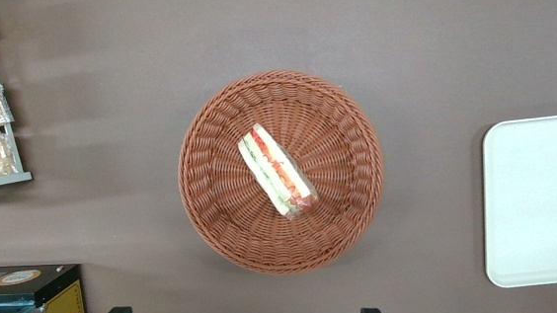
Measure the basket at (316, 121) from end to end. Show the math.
Physical size ≈ 29.2 cm
Opposite edges: (179, 172), (382, 172)
Size in the image = 382 − 179 = 203 px
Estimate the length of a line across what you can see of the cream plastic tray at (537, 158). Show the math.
Physical size ≈ 26.4 cm
Opposite edges: (537, 118), (537, 283)
Size in the image = 283 − 118 = 165 px
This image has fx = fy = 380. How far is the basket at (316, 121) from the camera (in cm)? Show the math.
Distance = focal length × physical size / size in the image = 380 × 29.2 / 203 = 54.7 cm
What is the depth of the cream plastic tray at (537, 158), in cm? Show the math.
Distance = focal length × physical size / size in the image = 380 × 26.4 / 165 = 60.8 cm
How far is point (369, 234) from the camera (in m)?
0.617
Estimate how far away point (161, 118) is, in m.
0.599
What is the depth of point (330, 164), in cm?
58.7
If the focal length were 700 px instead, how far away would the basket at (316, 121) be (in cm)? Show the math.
Distance = focal length × physical size / size in the image = 700 × 29.2 / 203 = 100.7 cm
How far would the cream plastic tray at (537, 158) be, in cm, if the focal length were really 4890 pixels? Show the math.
Distance = focal length × physical size / size in the image = 4890 × 26.4 / 165 = 782.4 cm
